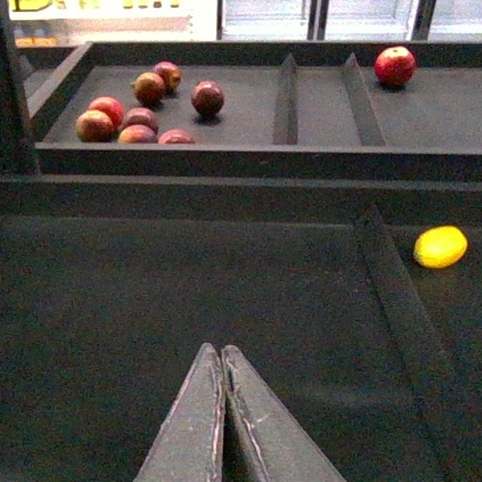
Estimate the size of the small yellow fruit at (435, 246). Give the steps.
True size ≈ 7.4 cm
Opposite edges: (414, 246), (466, 246)
Size in the image = 466 - 414 = 52 px
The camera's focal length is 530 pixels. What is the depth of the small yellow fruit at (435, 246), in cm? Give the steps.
Distance from the camera = focal length × true size / size in the image = 530 × 7.4 / 52 = 75.4 cm
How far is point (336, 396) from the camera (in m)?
0.596
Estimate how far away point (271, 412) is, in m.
0.079
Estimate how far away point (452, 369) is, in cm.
56.3
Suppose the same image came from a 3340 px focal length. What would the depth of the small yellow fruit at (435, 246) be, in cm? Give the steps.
Distance from the camera = focal length × true size / size in the image = 3340 × 7.4 / 52 = 475.3 cm
